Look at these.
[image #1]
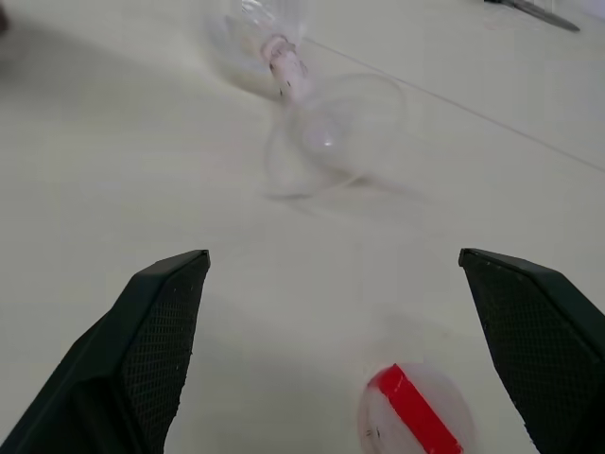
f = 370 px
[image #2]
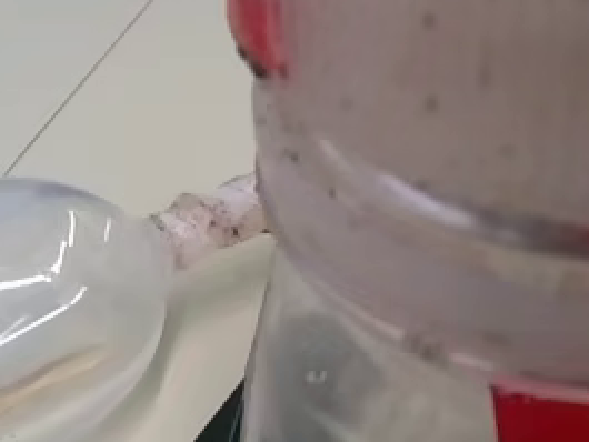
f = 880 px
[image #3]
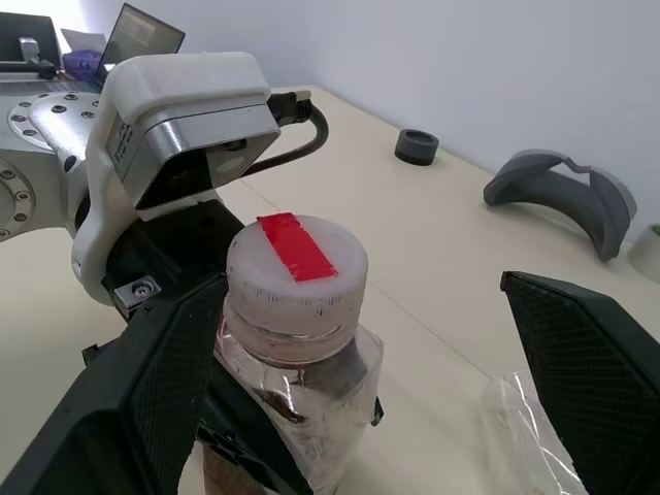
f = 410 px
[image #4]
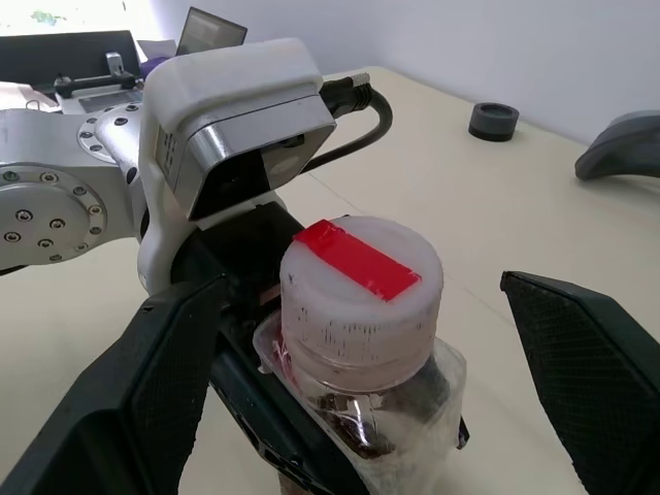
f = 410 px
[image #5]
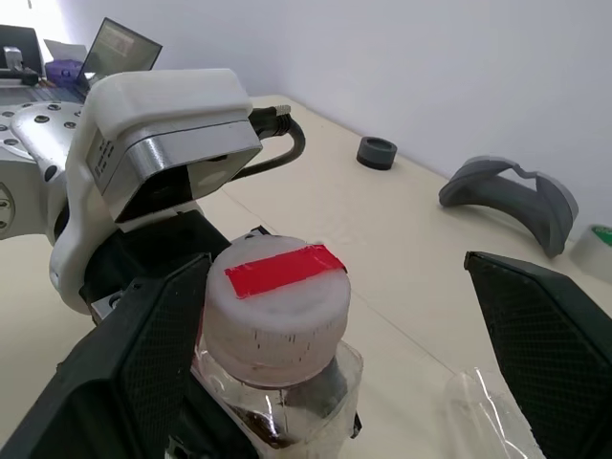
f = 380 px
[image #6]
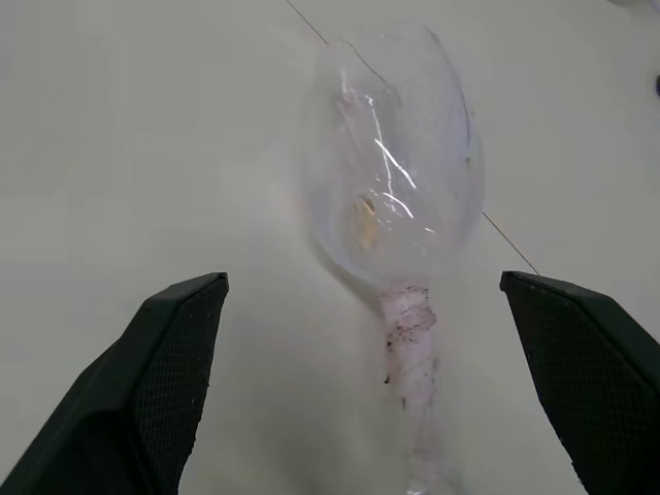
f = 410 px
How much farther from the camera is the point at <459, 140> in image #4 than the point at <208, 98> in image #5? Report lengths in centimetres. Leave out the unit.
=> 48.6
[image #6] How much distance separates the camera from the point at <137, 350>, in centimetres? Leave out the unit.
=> 6.3
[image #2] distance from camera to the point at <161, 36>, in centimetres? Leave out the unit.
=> 43.3
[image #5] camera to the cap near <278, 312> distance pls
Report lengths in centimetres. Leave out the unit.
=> 9.3
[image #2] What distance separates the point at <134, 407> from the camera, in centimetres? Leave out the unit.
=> 24.3
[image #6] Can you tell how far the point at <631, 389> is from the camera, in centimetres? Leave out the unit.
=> 6.0
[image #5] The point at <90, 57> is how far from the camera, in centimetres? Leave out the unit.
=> 107.7
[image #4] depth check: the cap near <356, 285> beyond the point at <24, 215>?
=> no
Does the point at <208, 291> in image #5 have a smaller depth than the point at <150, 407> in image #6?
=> no
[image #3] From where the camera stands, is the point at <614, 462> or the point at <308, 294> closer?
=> point at <614, 462>
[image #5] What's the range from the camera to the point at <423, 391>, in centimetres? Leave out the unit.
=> 29.2
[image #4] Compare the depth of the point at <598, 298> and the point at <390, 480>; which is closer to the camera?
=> point at <598, 298>
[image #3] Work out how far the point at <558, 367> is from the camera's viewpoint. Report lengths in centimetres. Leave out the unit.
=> 7.9
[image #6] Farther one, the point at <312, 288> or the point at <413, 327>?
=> point at <312, 288>
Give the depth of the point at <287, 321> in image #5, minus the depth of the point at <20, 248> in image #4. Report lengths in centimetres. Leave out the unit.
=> -8.8
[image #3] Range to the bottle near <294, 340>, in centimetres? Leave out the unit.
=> 10.4
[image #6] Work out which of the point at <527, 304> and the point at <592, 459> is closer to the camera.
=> point at <592, 459>
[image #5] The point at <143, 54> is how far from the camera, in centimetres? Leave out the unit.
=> 96.9
